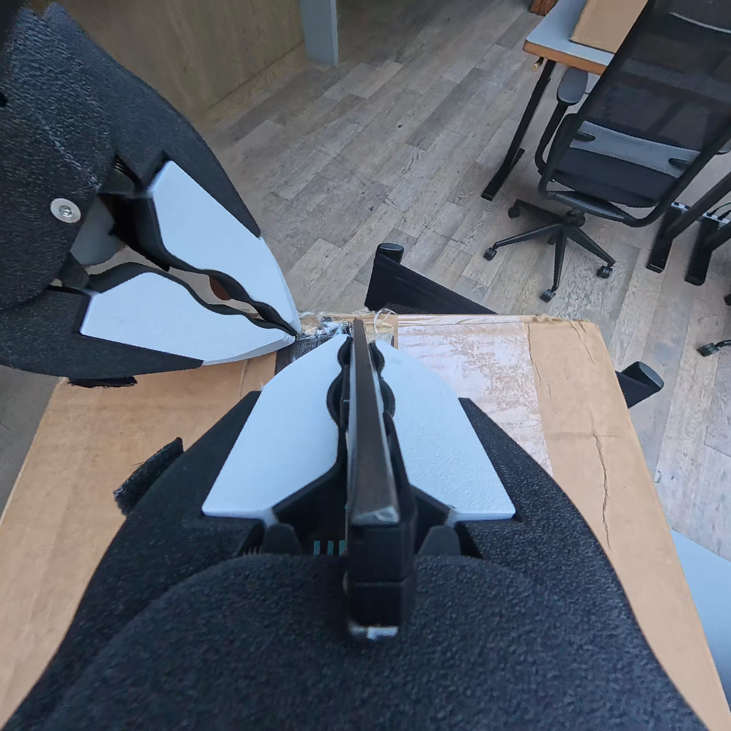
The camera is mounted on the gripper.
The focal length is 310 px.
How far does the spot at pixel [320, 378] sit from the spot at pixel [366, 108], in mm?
I'd say 2985 millimeters.
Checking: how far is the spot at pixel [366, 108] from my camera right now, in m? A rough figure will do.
Roughly 2.36 meters.
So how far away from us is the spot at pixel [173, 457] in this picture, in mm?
Maybe 91 millimeters.
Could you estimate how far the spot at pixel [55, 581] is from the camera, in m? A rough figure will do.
The depth is 0.13 meters.
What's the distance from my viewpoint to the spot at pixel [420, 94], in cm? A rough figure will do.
244 centimeters.
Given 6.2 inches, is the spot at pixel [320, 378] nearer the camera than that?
Yes.
